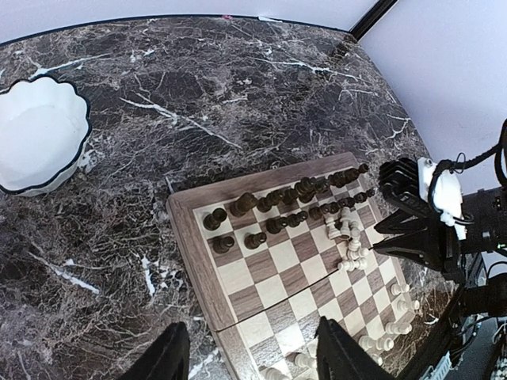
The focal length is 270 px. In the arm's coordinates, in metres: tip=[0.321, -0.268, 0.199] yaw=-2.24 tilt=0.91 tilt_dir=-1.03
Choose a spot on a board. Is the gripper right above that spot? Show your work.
Board: at (264, 296)
Where the gripper would land: (175, 314)
Offset right in the image ≈ 0.087 m
Offset up in the image ≈ 0.020 m
Image right, in the arm's axes = (cos(yaw), sin(yaw)) = (cos(-2.24), sin(-2.24)) = (-0.620, -0.784)
Image up, in the arm's axes = (-sin(yaw), cos(yaw)) = (0.784, -0.620)
Move = offset right · image right + offset up · image up = 0.087 · (-0.620, -0.784) + 0.020 · (0.784, -0.620) = (-0.038, -0.081) m
Target = tip + move = (0.321, -0.268) + (-0.038, -0.081) = (0.283, -0.349) m
Distance to move = √((-0.038)² + (-0.081)²) = 0.089 m
Lined up (within 0.02 m)? 0.089 ≥ 0.02, so no
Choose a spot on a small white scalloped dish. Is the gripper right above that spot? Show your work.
Small white scalloped dish: at (44, 123)
Where the gripper would land: (175, 314)
Offset right in the image ≈ -0.179 m
Offset up in the image ≈ 0.186 m
Image right, in the arm's axes = (cos(yaw), sin(yaw)) = (cos(-2.24), sin(-2.24)) = (-0.620, -0.784)
Image up, in the arm's axes = (-sin(yaw), cos(yaw)) = (0.784, -0.620)
Move = offset right · image right + offset up · image up = -0.179 · (-0.620, -0.784) + 0.186 · (0.784, -0.620) = (0.257, 0.025) m
Target = tip + move = (0.321, -0.268) + (0.257, 0.025) = (0.578, -0.243) m
Distance to move = √(0.257² + 0.025²) = 0.258 m
Lined up (within 0.02 m)? 0.258 ≥ 0.02, so no
